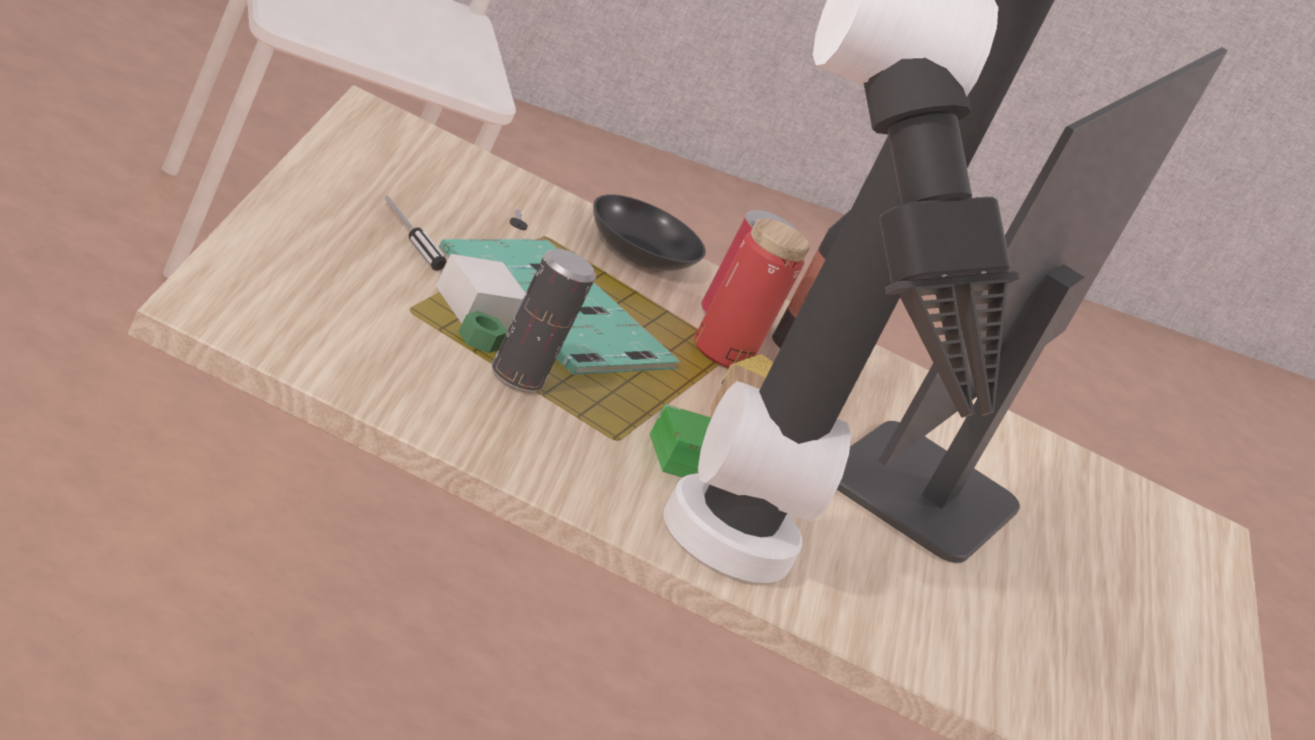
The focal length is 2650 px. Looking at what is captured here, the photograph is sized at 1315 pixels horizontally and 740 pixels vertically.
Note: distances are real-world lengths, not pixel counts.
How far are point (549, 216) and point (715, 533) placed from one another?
0.650 meters

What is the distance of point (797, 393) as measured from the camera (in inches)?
91.90

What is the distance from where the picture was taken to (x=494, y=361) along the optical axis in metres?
2.519

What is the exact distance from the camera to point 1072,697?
2.474 m

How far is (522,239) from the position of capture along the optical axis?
110.07 inches

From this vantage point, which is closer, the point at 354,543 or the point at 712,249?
the point at 354,543

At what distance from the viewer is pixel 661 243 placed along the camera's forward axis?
2962 mm

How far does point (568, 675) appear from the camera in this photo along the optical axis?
3731 mm

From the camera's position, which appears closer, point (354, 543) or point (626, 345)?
point (626, 345)

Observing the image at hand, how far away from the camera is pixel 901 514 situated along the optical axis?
262.7cm

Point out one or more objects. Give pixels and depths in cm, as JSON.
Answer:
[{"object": "jar", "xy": [751, 293], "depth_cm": 272.2}, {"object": "screwdriver", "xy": [422, 241], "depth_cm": 267.4}]

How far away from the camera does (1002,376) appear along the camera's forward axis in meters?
2.620

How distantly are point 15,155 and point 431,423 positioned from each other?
2.182 meters

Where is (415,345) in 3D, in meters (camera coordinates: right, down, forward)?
(-0.229, -0.024, 2.504)

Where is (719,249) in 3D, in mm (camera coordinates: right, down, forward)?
(124, -244, 5344)

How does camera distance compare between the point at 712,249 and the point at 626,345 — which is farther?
the point at 712,249

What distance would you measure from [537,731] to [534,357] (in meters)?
1.195

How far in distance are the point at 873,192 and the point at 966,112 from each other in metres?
0.297
